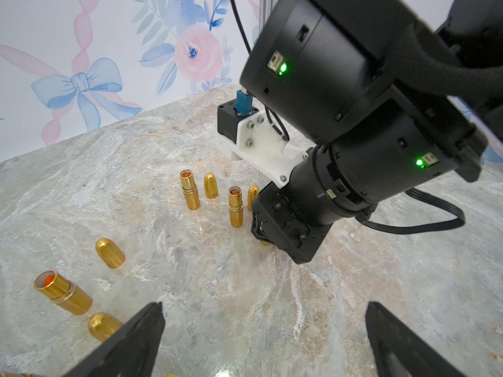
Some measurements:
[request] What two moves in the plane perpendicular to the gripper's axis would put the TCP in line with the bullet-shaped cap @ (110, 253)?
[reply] left by 175 millimeters, then down by 84 millimeters
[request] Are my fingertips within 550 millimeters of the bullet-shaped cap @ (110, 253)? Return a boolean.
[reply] true
